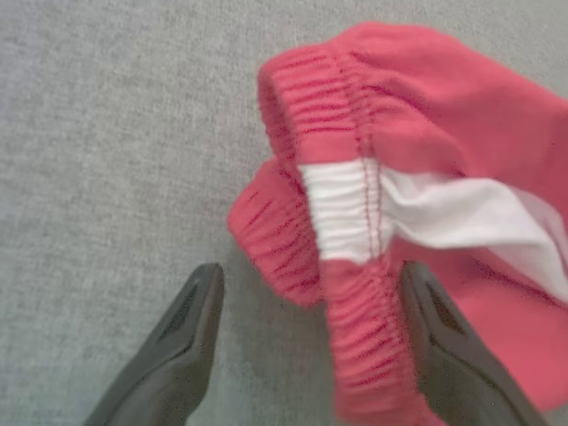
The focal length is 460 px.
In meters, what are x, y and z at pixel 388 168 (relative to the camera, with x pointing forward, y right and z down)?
(0.099, 0.023, -0.010)

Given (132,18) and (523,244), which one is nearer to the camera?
(523,244)

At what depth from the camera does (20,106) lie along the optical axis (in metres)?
0.125

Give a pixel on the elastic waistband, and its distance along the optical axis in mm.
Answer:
(367, 332), 94 mm

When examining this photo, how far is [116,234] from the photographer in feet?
0.398

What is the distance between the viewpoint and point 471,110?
0.104m

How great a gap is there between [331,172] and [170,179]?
56mm

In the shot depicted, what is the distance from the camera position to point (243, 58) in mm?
164

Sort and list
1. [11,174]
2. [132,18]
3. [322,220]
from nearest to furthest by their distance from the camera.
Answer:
[322,220], [11,174], [132,18]

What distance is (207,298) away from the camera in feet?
0.312

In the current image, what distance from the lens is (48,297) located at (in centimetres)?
11.0

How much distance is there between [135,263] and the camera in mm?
121

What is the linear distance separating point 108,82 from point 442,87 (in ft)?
0.312

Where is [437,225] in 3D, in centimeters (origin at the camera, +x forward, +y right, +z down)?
(10.2, 3.5, 0.3)

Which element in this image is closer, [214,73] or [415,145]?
[415,145]

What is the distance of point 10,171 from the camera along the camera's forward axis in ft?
0.384
